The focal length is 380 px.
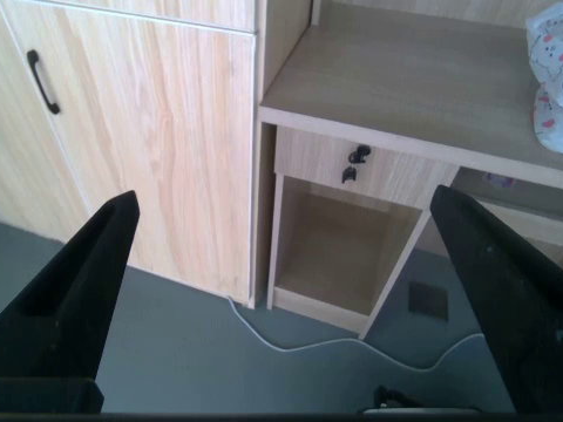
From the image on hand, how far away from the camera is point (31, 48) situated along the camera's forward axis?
0.65 m

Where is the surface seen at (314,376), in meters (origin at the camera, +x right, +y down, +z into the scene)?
(0.088, 0.444, 1.031)

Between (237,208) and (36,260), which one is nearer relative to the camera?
(237,208)

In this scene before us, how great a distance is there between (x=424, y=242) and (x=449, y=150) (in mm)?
749

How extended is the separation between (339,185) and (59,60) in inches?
21.42

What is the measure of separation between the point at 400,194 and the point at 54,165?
0.76 m

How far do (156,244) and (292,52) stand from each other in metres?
0.57

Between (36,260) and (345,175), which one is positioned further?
(36,260)

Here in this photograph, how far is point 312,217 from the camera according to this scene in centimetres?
120.7

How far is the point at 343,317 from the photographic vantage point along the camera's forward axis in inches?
42.10

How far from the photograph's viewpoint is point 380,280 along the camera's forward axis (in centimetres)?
100.0

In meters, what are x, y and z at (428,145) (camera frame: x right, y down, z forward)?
(0.216, -0.095, 0.593)

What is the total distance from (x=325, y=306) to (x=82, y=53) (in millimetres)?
816

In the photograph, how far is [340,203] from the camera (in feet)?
4.01

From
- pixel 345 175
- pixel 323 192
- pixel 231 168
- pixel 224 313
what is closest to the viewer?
pixel 345 175

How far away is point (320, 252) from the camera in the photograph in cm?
113.5

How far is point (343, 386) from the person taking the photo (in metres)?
1.02

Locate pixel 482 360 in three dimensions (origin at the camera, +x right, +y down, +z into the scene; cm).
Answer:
(54.6, 41.0, 109.6)

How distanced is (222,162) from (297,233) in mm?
493

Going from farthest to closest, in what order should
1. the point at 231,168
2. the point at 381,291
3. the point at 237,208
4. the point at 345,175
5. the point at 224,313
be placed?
the point at 224,313 → the point at 381,291 → the point at 237,208 → the point at 231,168 → the point at 345,175

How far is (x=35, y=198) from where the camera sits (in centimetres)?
99.1

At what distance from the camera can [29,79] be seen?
0.69m
